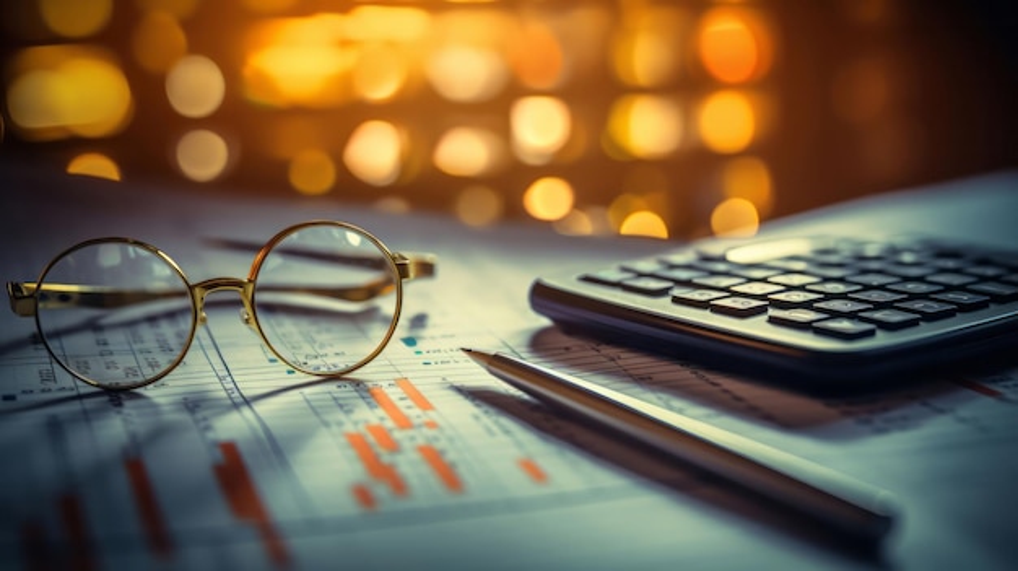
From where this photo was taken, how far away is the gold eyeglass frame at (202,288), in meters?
0.470m

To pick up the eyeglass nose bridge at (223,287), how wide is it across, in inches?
0.7in

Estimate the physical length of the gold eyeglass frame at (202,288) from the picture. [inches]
5.3in

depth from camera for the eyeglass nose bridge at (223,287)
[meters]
0.475m

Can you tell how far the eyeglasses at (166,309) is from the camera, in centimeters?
52.3cm

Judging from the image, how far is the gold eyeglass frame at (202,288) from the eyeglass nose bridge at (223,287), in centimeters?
0.7cm

